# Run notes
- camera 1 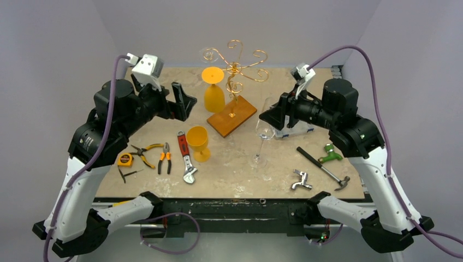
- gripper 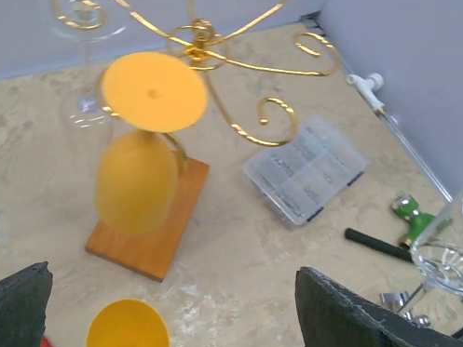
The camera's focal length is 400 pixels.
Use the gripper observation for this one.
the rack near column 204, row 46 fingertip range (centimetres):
26.2
